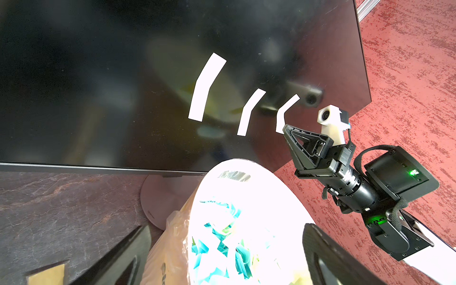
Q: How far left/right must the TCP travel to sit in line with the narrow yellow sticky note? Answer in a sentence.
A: It comes to 291 millimeters to the left.
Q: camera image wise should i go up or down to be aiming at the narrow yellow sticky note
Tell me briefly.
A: Should be down.
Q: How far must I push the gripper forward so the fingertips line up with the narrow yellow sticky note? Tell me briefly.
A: About 79 millimeters.
